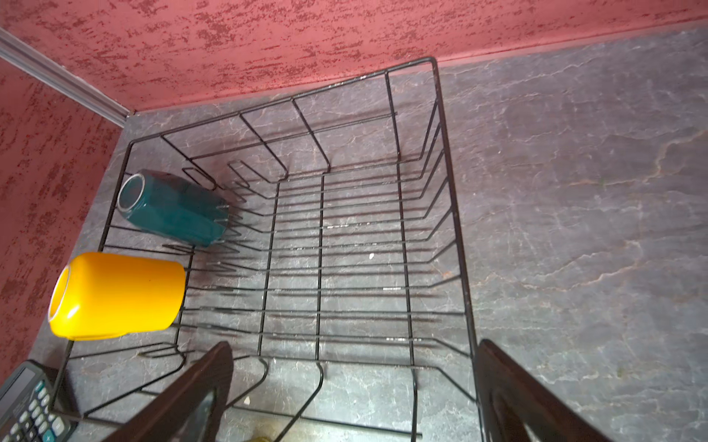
Question: Can you tell me whether pixel (373, 418) or pixel (234, 424) is closer to the camera?
Answer: pixel (373, 418)

Question: How far is pixel (340, 328) located from pixel (496, 306) (cm)?
Answer: approximately 18 centimeters

Question: Give the depth of pixel (340, 328) relative to the camera. [cm]
Answer: approximately 32 centimeters

Question: Is pixel (496, 306) less than 20 centimeters out from the lens? Write 1 for yes and 0 for no.
Answer: 0

